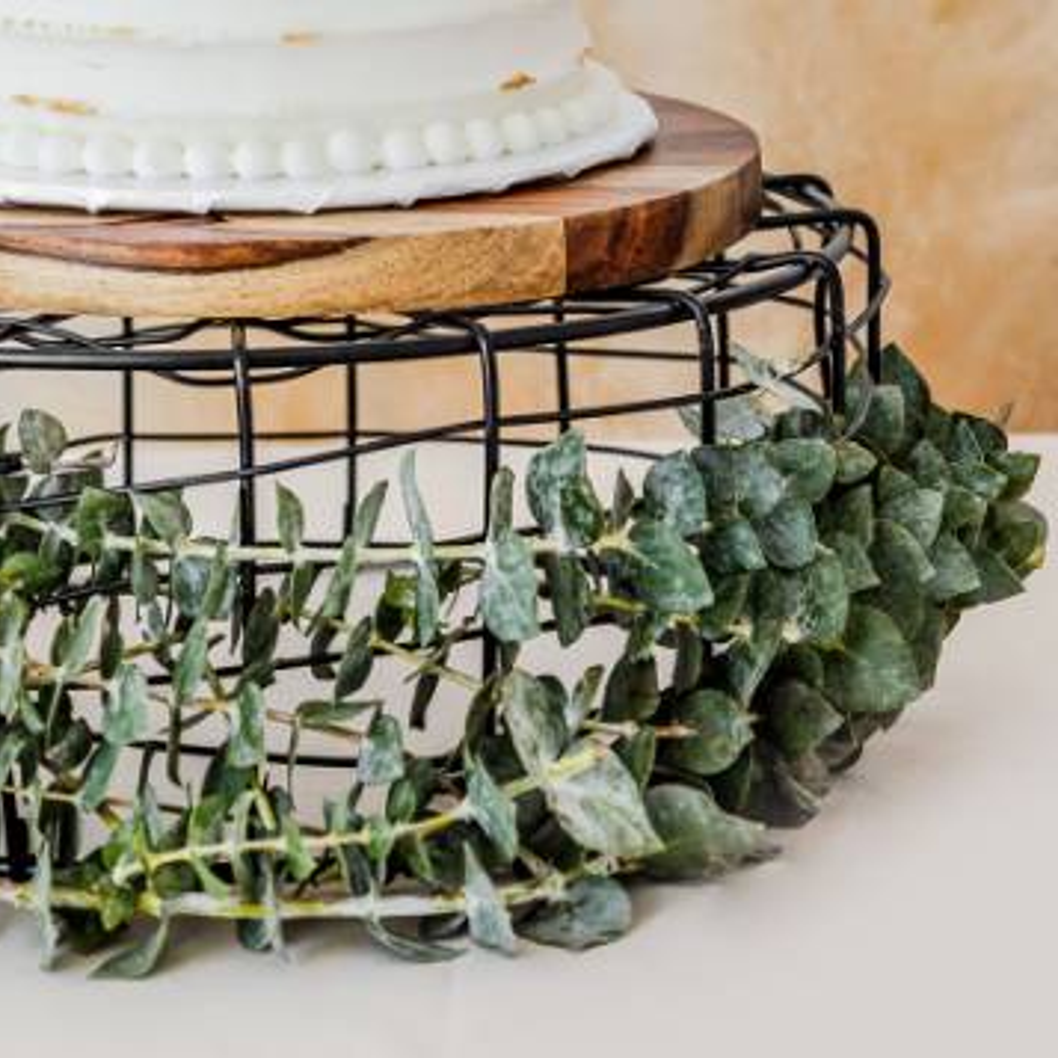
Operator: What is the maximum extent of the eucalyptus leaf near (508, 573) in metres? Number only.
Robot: 0.05
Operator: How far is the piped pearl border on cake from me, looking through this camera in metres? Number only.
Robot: 1.29
